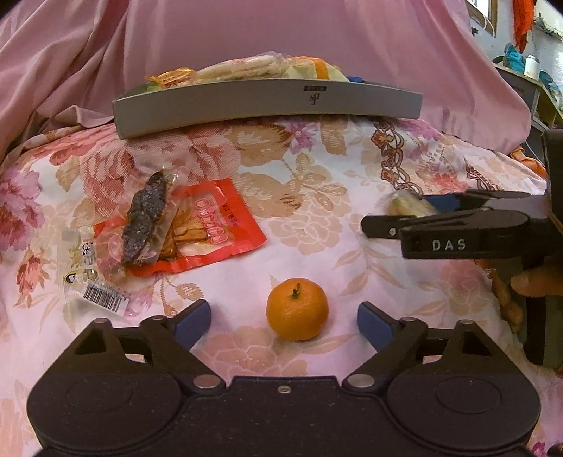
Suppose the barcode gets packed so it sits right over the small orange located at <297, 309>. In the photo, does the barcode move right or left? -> Right.
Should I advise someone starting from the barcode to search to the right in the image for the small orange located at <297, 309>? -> Yes.
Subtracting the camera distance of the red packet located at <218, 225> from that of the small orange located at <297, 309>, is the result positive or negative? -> Negative.
